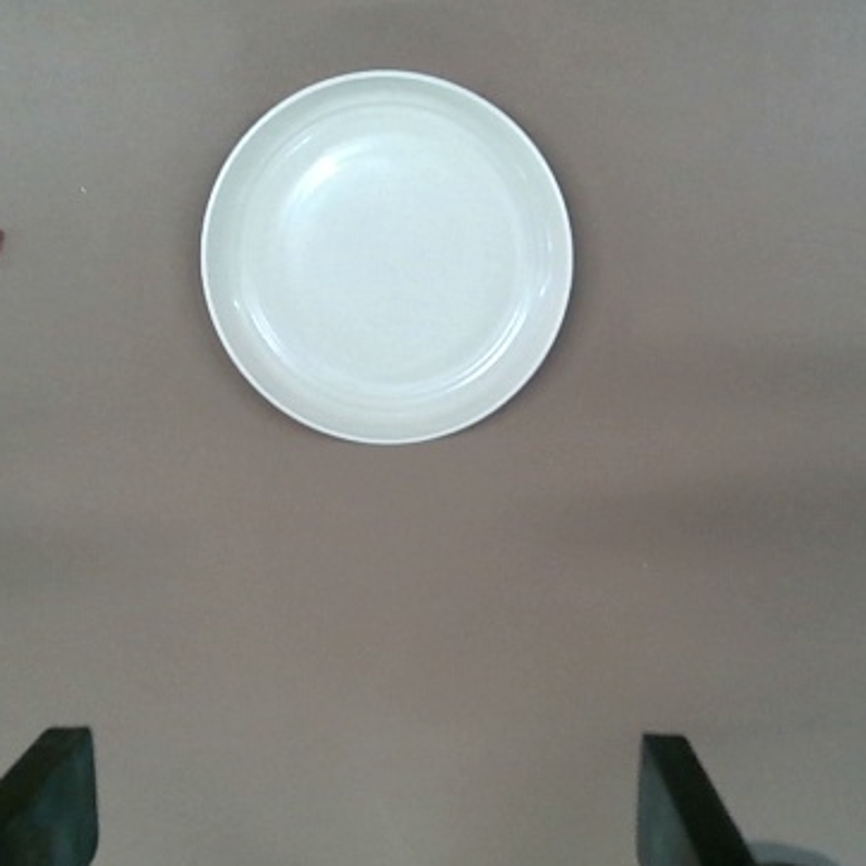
Query: Is the beige plate at 386,257 inside 0.2 meters of the manipulator's finger tips? Answer in JSON.
Result: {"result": false}
